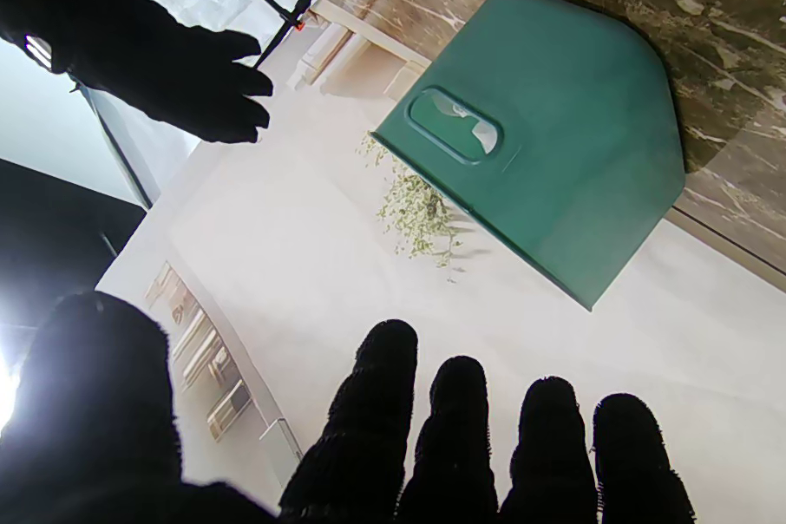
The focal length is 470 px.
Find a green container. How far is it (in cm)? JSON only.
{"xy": [534, 127], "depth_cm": 27.5}
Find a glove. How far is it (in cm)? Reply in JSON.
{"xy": [160, 62], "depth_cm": 28.3}
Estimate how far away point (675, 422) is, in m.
0.537
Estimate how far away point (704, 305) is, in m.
0.556
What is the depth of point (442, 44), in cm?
57.5
